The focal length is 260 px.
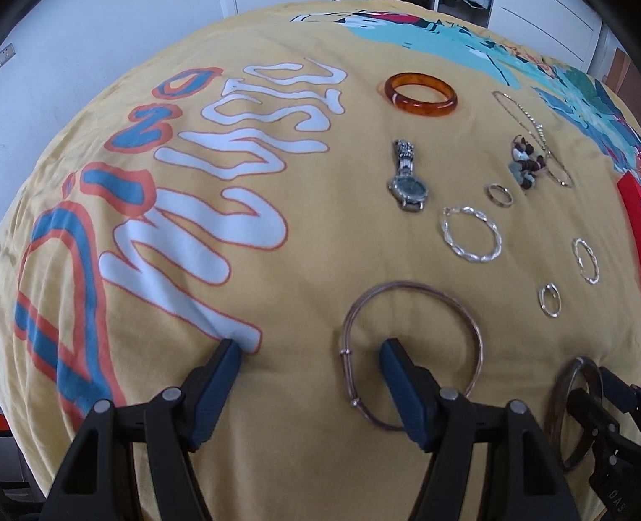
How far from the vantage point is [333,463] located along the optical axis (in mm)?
76

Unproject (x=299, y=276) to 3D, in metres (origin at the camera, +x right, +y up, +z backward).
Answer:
(-0.009, -0.007, -0.111)

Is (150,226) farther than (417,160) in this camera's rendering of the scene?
No

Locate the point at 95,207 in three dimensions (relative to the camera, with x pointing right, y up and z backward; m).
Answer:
(-0.161, 0.042, -0.129)

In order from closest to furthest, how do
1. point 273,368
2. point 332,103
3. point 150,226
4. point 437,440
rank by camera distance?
point 437,440 < point 273,368 < point 150,226 < point 332,103

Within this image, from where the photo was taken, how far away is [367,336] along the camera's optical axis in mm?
102

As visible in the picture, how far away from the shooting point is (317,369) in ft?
0.309

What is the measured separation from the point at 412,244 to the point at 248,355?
9.2cm

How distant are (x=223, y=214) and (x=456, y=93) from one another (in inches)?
9.91

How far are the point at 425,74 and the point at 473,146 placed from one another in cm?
12.0

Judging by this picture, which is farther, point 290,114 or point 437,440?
point 290,114

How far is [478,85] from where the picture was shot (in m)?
0.223

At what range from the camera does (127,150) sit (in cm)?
16.1

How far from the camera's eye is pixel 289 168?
140 millimetres

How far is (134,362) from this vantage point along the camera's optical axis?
8.8cm

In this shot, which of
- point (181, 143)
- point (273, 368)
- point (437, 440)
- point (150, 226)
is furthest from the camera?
point (181, 143)

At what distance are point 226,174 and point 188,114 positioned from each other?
10.8cm

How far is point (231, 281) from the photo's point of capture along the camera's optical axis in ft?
0.353

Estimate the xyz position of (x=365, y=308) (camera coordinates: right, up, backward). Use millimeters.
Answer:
(19, -20, -107)

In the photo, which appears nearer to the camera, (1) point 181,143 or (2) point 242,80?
(1) point 181,143

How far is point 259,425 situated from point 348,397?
0.037 m

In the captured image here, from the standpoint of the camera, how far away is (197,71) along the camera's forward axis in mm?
240

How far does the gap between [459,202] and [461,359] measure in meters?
0.093
